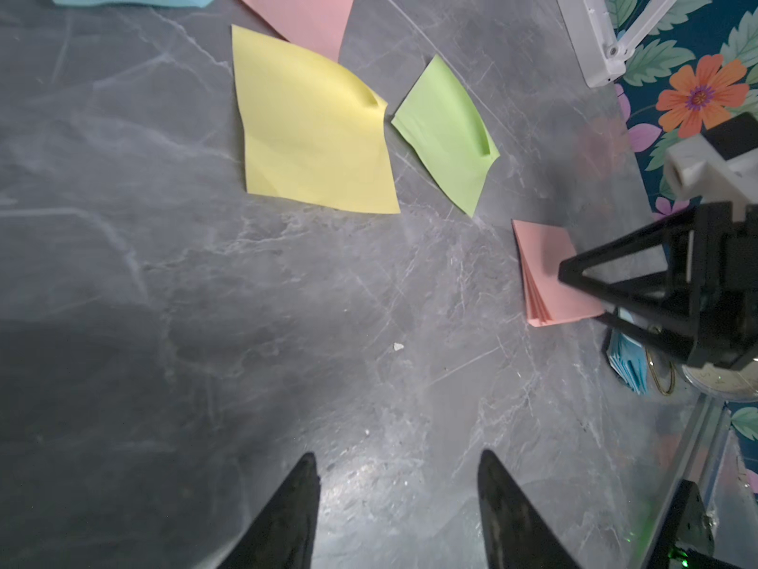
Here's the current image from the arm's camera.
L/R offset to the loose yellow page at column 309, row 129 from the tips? I'd say 4.5 centimeters to the left.
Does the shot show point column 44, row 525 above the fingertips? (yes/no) No.
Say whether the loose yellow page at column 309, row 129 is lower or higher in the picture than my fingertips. The loose yellow page at column 309, row 129 is higher in the picture.
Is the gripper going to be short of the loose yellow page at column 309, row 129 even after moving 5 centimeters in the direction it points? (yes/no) Yes.
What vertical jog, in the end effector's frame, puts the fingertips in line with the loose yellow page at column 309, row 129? Moving 8.2 centimeters up aligns it.
